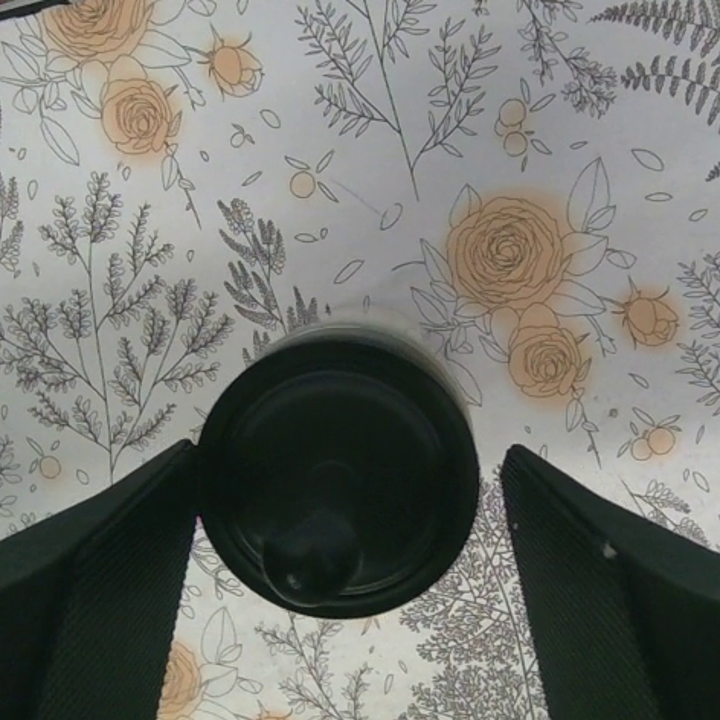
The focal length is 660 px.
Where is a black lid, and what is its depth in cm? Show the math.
Pixel: (334, 443)
Endpoints: (339, 334), (339, 617)
Span in pixels = 617 − 334 = 283 px
Actual span ≈ 6.0 cm
Depth = focal length × actual span / span in pixels = 660 × 6.0 / 283 = 14.0 cm
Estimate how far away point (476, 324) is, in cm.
23.8
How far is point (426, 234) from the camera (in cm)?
23.5
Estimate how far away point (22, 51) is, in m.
0.235
